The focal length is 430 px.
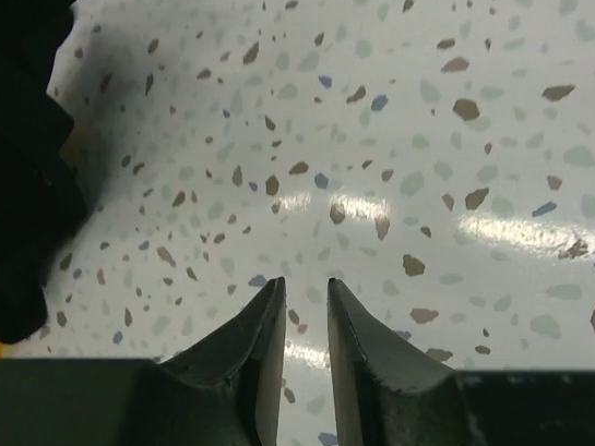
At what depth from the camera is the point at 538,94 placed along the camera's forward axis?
12.09 inches

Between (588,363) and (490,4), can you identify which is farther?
(490,4)

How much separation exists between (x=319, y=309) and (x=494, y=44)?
0.250 metres

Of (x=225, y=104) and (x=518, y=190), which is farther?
(x=225, y=104)

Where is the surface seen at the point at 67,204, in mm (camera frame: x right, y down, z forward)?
(-255, -20, 479)

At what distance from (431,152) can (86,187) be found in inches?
15.71

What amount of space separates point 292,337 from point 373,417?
1.025 ft

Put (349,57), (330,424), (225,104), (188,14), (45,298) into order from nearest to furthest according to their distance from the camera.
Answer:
(330,424)
(349,57)
(225,104)
(188,14)
(45,298)

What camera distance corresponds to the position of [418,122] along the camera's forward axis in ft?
1.132

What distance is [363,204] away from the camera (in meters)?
0.357

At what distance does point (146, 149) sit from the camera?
47.9cm

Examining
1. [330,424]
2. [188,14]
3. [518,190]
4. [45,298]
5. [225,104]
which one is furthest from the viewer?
[45,298]

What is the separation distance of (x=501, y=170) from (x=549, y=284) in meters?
0.087

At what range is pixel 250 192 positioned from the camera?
409 millimetres

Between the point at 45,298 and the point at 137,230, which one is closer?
the point at 137,230

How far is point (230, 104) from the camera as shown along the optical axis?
1.425ft

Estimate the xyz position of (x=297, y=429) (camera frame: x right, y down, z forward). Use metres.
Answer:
(0.000, 0.174, 0.355)

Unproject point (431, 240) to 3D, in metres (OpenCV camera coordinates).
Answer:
(0.103, 0.014, 0.328)

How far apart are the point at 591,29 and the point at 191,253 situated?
1.240 ft

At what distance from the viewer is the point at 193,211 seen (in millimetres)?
438

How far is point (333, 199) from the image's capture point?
370 millimetres

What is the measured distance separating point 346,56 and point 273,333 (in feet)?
1.038

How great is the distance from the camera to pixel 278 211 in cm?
39.2
